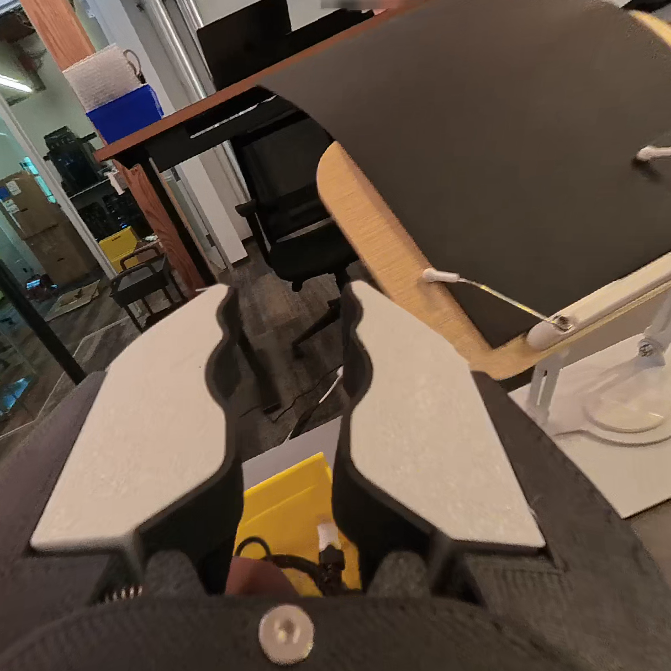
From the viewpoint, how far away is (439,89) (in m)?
0.41

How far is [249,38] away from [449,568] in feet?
5.65

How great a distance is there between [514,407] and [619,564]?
29 mm

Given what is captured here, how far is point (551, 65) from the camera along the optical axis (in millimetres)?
408

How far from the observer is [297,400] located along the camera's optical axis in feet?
6.38

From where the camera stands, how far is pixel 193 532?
0.222ft

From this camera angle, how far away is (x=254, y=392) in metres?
2.11

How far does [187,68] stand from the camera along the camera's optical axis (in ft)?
11.74

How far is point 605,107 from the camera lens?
385 millimetres

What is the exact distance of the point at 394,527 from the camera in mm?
68

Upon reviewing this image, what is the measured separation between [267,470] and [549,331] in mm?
374

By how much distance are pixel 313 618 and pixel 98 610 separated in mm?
25

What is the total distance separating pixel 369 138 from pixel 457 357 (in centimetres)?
33.0

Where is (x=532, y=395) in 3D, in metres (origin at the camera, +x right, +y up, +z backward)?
(0.172, -0.052, -0.422)

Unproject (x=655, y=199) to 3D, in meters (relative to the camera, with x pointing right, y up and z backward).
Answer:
(0.230, 0.101, -0.351)

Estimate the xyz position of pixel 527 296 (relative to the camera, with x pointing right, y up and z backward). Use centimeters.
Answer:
(13.0, 2.8, -32.4)

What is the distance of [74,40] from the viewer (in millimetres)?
1956
